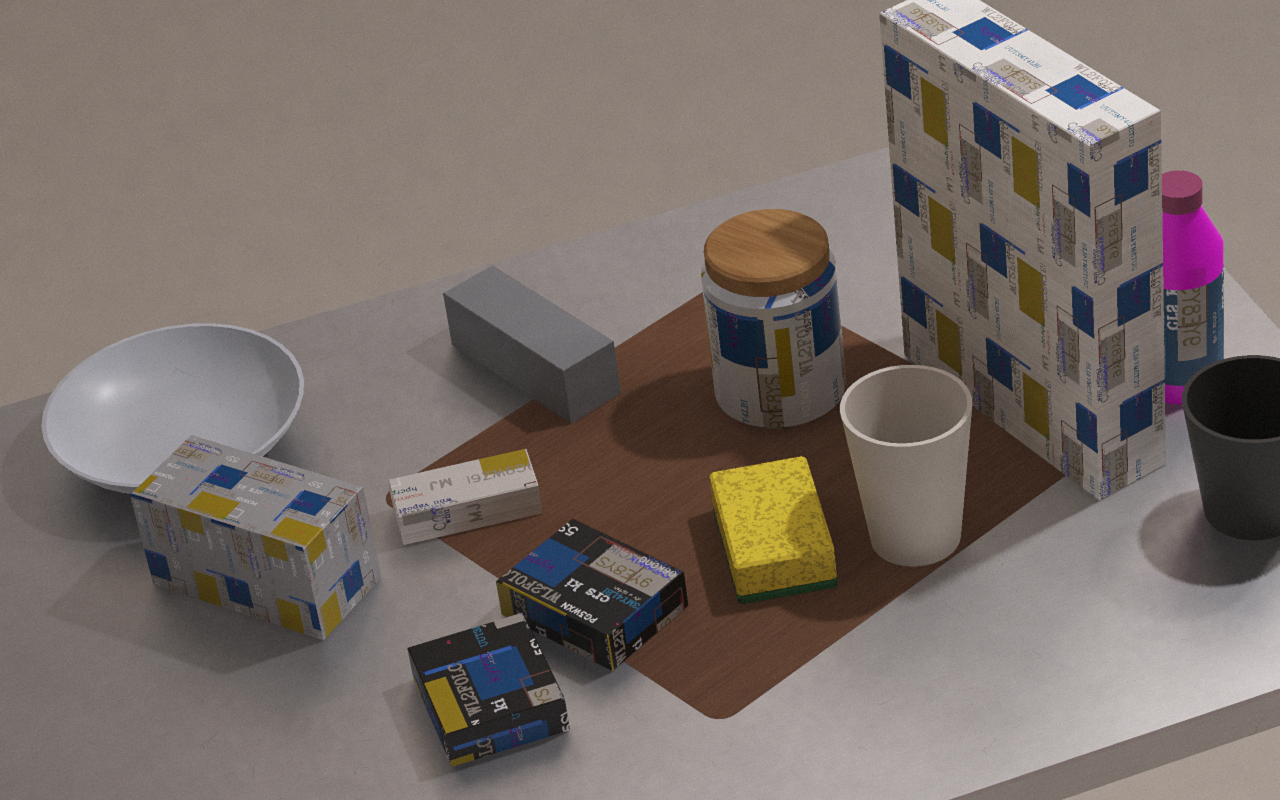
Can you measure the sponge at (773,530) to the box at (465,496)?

0.20 m

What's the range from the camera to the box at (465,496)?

2.13 m

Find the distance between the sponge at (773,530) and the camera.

2.06 m

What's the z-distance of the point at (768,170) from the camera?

3.79 m

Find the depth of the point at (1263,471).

2.01 m

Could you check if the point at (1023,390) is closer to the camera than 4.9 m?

yes

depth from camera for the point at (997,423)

2.16 m

